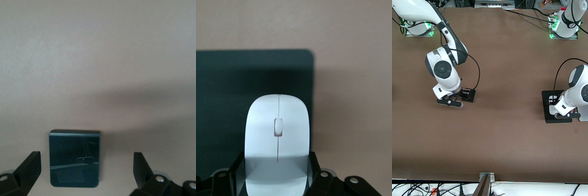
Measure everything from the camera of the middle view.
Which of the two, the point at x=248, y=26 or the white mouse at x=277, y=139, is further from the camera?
The point at x=248, y=26.
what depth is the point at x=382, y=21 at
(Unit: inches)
Around 7.1 inches.
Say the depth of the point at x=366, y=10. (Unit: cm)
Around 17.6 centimetres.
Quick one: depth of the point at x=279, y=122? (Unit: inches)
Around 5.6 inches.
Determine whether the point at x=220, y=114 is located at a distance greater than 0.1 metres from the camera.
Yes.
